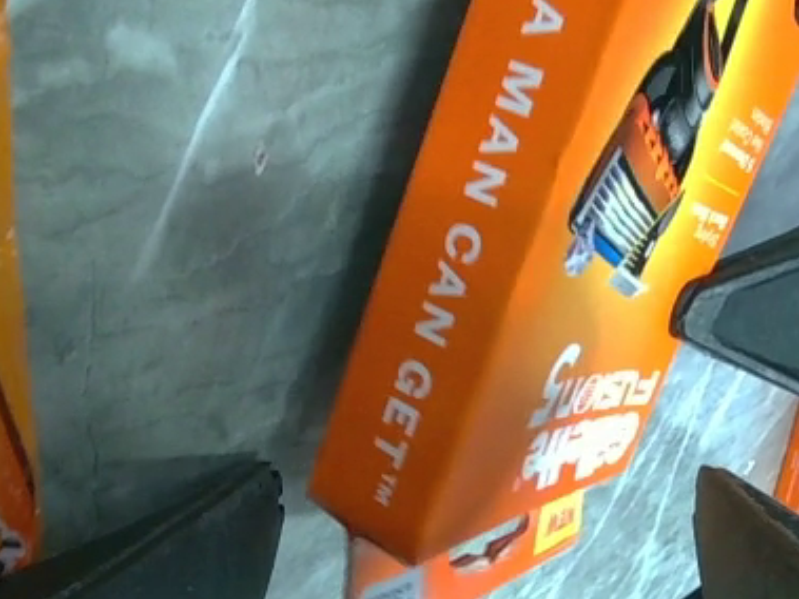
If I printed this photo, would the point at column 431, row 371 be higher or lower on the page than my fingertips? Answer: Higher.
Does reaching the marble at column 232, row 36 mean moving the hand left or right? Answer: Left.
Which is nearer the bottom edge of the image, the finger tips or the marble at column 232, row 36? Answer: The finger tips.
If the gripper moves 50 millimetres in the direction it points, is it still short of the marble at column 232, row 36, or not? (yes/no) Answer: No.
